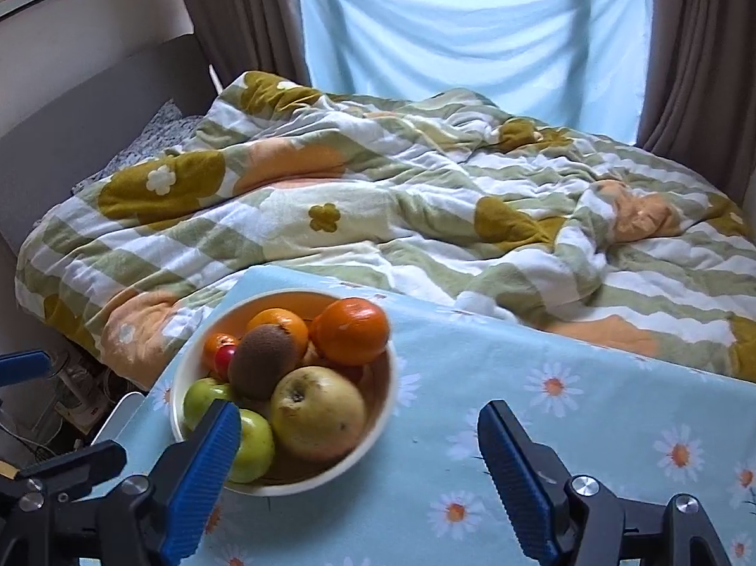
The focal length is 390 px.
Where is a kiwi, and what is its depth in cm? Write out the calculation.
Location: (265, 353)
Edge pixels: (238, 343), (281, 377)
Apparent size = √((281 − 238)² + (377 − 343)²) = 55 px
True size ≈ 4.2 cm
Distance from the camera = focal length × true size ÷ apparent size = 390 × 4.2 ÷ 55 = 29.8 cm
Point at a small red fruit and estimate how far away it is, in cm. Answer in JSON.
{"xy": [226, 353], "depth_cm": 31.9}
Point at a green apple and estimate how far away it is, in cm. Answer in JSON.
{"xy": [254, 455], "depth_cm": 24.8}
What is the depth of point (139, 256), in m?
0.767
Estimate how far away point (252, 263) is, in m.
0.767
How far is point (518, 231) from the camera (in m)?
0.671
